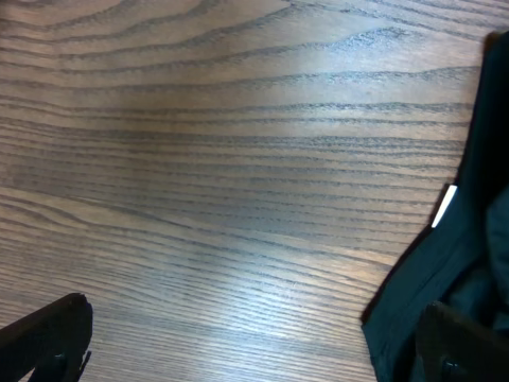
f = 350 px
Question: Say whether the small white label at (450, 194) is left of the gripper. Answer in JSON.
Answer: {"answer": false}

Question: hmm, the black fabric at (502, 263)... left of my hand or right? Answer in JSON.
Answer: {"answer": "right"}

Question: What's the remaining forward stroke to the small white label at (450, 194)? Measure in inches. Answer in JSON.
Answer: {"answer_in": 4.0}

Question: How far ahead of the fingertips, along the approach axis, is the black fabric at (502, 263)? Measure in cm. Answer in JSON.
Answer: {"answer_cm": 9.1}

